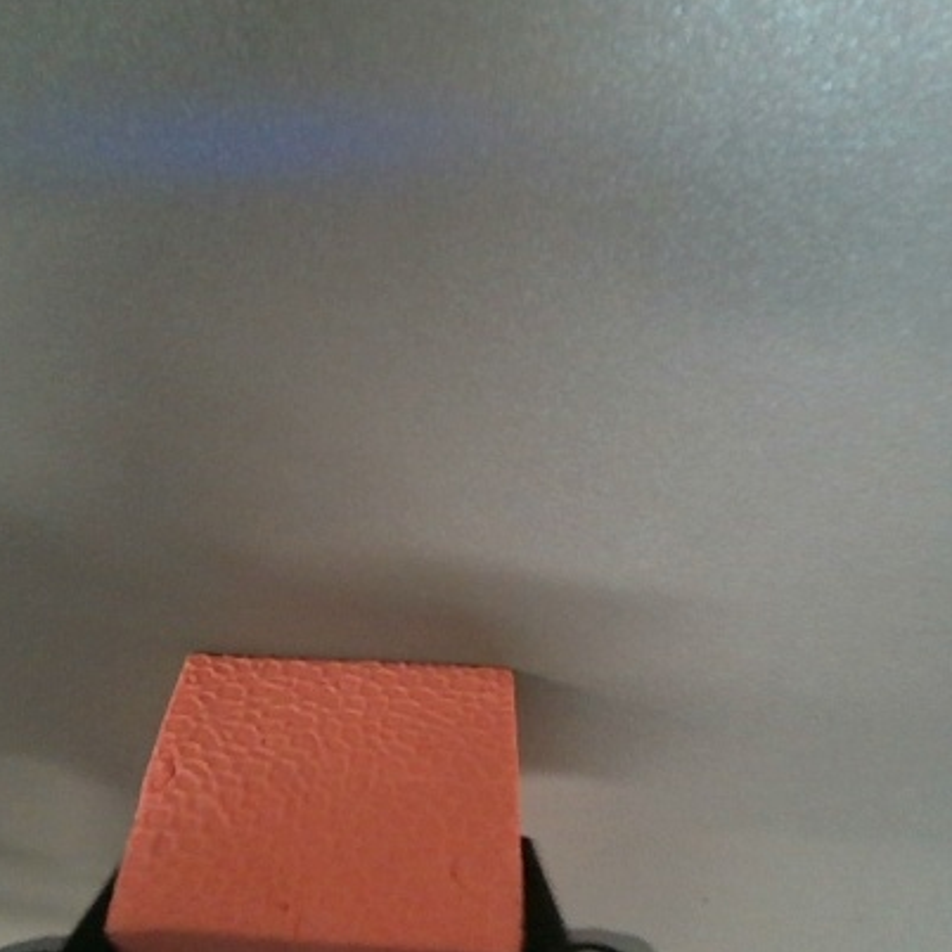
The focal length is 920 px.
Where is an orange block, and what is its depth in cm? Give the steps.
Position in the image: (311, 924)
Edge pixels: (117, 884), (519, 884)
Apparent size = 519 - 117 = 402 px
Physical size ≈ 5.5 cm
Depth = focal length × physical size / apparent size = 920 × 5.5 / 402 = 12.6 cm
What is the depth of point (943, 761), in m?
0.167
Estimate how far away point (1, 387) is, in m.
0.142
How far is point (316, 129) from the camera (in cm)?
12.0
